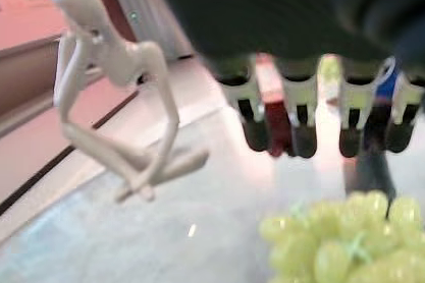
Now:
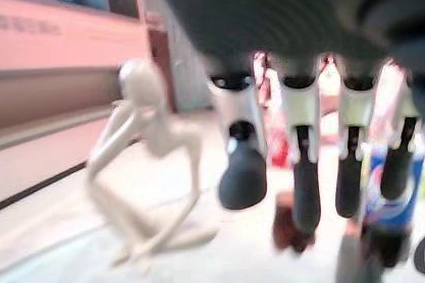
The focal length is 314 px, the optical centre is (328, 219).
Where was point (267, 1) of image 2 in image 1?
on the gripper
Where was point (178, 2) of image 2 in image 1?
on the gripper
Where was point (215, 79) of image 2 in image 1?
on the gripper
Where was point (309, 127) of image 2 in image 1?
on the gripper
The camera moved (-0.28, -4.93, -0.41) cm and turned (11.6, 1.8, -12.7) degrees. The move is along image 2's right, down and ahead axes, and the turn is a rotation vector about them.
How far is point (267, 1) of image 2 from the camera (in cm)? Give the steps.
Same point in image 1: it moves with the camera, so can't triangulate
Depth by eye ≈ 6.5 cm
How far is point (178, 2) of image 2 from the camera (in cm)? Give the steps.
Same point in image 1: it moves with the camera, so can't triangulate
Depth by eye ≈ 6.5 cm
